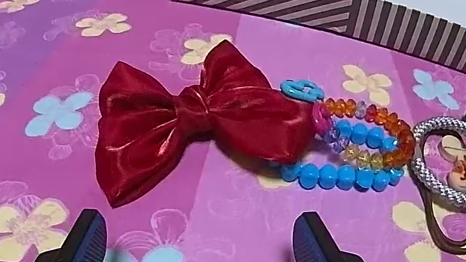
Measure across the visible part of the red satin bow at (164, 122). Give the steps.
Physical span ~ 9.0 cm
Edge pixels: (98, 139), (282, 93)
Span in the image = sqrt((282 - 98)**2 + (139 - 93)**2) = 190 px
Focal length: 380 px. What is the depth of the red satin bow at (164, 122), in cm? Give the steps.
Distance from the camera = focal length * physical span / span in the image = 380 * 9.0 / 190 = 18.0 cm
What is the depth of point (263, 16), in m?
0.277
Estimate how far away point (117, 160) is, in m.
0.163
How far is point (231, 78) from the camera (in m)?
0.186
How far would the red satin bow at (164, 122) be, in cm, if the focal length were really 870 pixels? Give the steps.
Distance from the camera = focal length * physical span / span in the image = 870 * 9.0 / 190 = 41.2 cm
